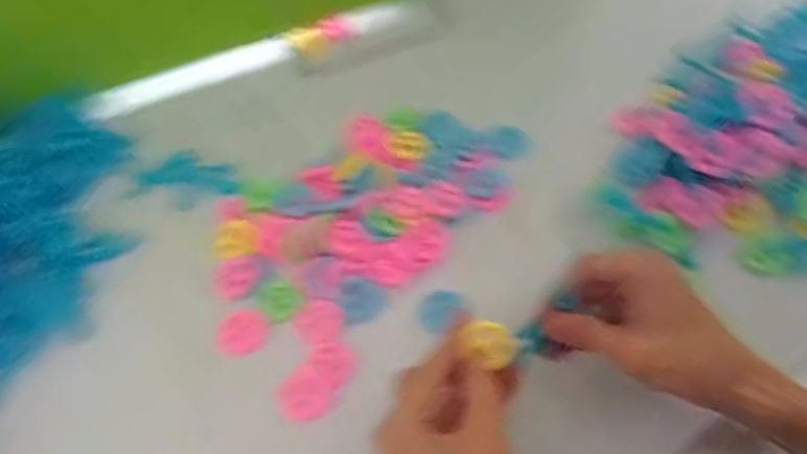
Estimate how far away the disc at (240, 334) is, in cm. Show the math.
Endpoints: (218, 332), (268, 332)
Physical size ≈ 3.4 cm
Apparent size = 268 − 218 = 50 px
Focal length ≈ 620 px
Distance = focal length × physical size ÷ apparent size = 620 × 3.4 ÷ 50 = 42.2 cm
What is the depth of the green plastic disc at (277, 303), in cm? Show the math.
Endpoints: (261, 286), (294, 313)
Physical size ≈ 2.9 cm
Apparent size = √((294 − 261)² + (313 − 286)²) = 43 px
Distance = focal length × physical size ÷ apparent size = 620 × 2.9 ÷ 43 = 41.8 cm
